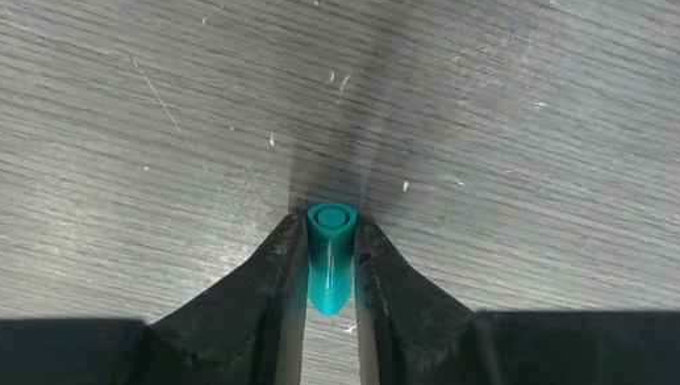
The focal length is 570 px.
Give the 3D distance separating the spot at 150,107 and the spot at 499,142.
81 millimeters
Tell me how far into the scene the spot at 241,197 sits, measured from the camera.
145 millimeters
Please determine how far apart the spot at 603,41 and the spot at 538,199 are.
42 millimeters
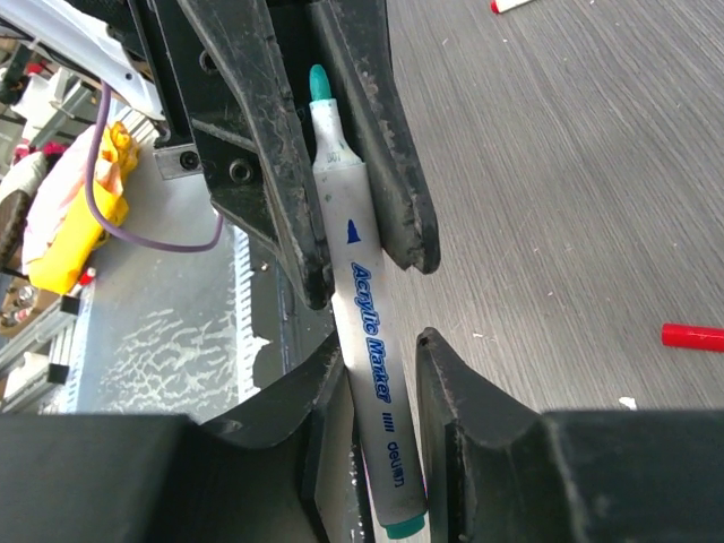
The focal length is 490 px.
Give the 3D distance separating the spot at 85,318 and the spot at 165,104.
733 millimeters
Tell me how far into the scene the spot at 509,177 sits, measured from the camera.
367 millimeters
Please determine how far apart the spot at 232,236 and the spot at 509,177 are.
342 millimeters
